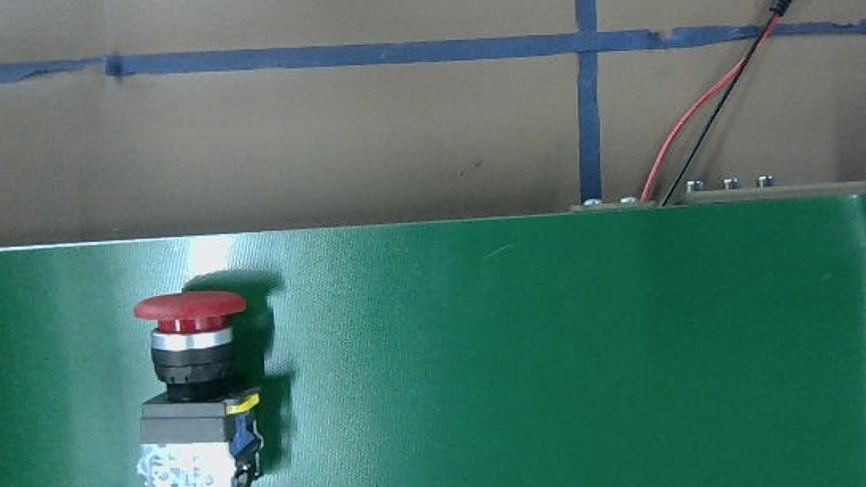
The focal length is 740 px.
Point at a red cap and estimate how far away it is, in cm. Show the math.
Position in the image: (193, 311)
Edge pixels: (190, 292), (190, 333)
Apparent size = 333 - 292 = 41 px
Physical size: about 1.7 cm
Distance = focal length * physical size / apparent size = 740 * 1.7 / 41 = 30.7 cm
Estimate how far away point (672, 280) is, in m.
0.294
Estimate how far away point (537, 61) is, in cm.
36.2
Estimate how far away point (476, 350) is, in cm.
29.8
